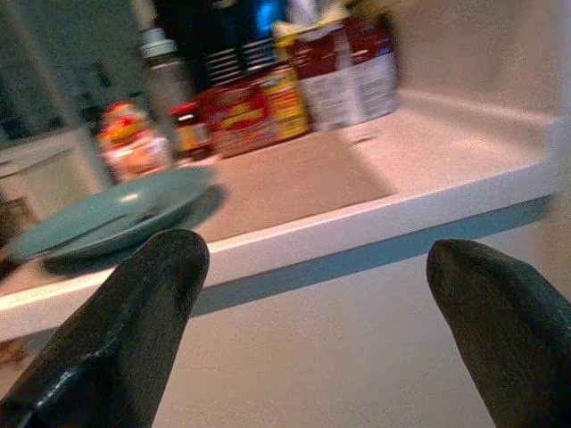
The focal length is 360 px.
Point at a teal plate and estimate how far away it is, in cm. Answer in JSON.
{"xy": [128, 213], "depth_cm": 46.2}
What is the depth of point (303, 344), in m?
0.38
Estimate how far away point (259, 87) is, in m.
0.59
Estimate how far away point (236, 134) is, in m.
0.61
